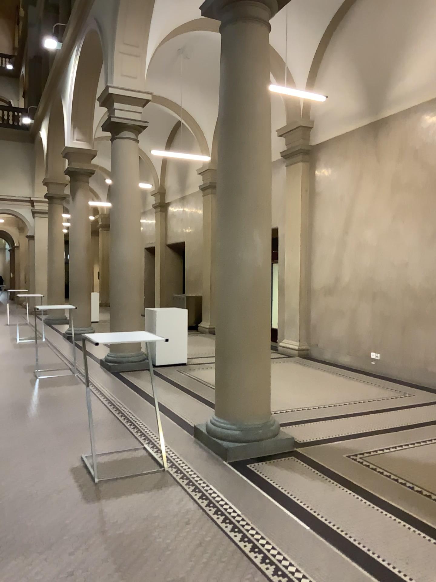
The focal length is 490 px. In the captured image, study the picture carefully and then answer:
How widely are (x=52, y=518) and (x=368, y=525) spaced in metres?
2.07

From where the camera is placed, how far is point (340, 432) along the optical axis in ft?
16.0

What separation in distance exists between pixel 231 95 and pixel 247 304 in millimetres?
1918

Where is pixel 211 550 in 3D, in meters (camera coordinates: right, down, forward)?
(-0.03, 1.56, 2.86)

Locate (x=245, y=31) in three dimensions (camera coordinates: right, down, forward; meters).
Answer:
(0.26, -2.30, 4.42)

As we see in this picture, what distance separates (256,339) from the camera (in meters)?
4.43

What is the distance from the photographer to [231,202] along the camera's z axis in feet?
14.6

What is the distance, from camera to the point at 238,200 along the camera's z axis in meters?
4.43

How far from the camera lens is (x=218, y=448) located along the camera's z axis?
14.2 ft

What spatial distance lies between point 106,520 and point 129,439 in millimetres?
1532

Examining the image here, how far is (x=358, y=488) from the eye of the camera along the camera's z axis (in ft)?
12.1

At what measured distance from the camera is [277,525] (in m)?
3.14

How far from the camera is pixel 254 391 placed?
14.6 ft

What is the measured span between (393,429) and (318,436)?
80 centimetres

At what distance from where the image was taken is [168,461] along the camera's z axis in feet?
13.8

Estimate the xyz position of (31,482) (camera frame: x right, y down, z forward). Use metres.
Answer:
(-1.43, 1.52, 3.76)

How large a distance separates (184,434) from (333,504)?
5.93 ft
